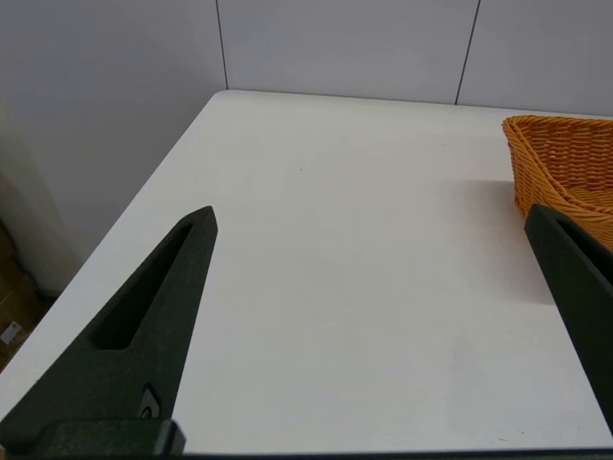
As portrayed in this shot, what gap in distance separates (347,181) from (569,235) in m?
0.41

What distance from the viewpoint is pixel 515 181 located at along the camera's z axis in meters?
0.44

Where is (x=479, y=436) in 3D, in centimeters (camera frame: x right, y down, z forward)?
(11.7, 14.0, 26.5)

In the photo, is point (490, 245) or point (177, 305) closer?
point (177, 305)

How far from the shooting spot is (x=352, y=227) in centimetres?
43.8

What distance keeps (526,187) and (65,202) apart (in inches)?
36.53

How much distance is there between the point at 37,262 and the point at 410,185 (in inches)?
44.62

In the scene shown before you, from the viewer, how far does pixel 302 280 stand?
14.93 inches

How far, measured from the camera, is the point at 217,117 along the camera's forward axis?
633 millimetres

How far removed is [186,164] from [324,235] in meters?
0.21

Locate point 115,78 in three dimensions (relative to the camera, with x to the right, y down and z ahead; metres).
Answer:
(-0.325, -0.260, 0.743)

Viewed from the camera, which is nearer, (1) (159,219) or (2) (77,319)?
(2) (77,319)

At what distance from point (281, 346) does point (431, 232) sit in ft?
0.68

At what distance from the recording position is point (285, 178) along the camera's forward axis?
510mm

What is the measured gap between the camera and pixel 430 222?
0.45 metres

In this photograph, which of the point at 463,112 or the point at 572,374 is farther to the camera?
the point at 463,112

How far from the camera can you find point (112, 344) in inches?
3.25

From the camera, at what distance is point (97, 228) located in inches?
39.11

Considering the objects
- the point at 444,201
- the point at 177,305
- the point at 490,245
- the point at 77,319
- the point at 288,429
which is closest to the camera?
the point at 177,305

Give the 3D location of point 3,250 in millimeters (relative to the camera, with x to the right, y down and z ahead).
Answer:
(-778, 54, 1139)

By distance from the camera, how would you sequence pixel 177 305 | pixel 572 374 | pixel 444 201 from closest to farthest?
pixel 177 305, pixel 572 374, pixel 444 201

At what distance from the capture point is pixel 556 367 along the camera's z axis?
0.30 m

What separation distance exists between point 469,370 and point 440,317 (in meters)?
0.05
